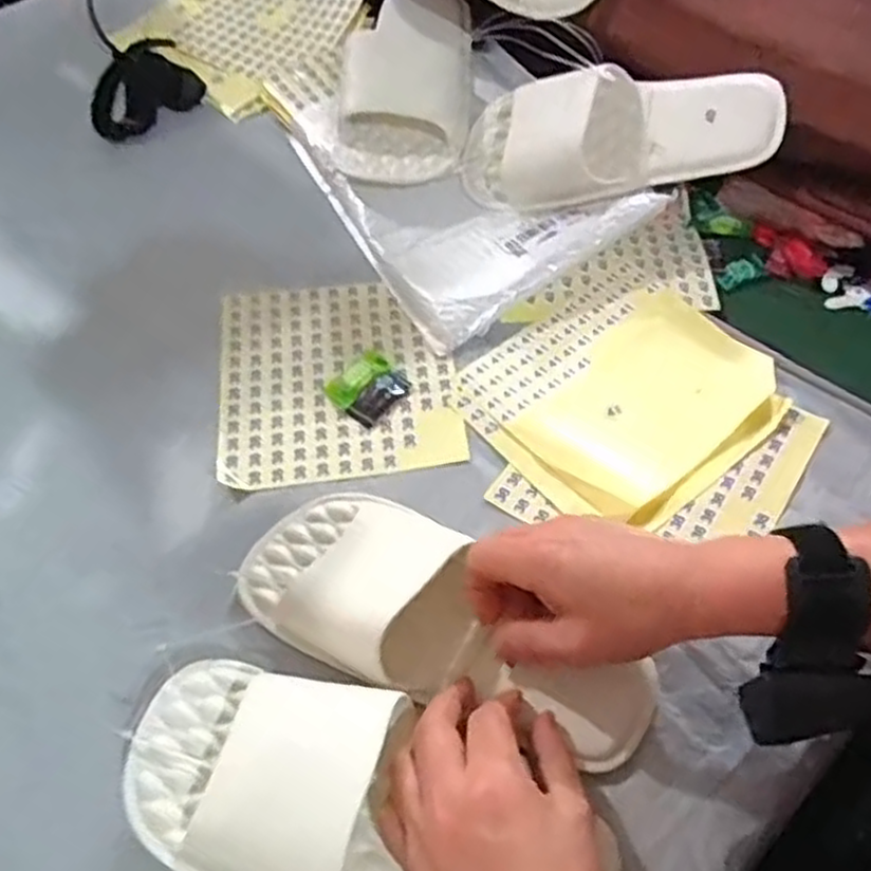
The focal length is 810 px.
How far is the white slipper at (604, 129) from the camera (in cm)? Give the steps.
Edges: (459, 168), (785, 98)
True size parallel to the image plane ≈ 24.8 cm
Apparent size = √((785 − 459)² + (168 − 98)²) = 333 px
Depth = focal length × true size ÷ apparent size = 810 × 24.8 ÷ 333 = 60.3 cm
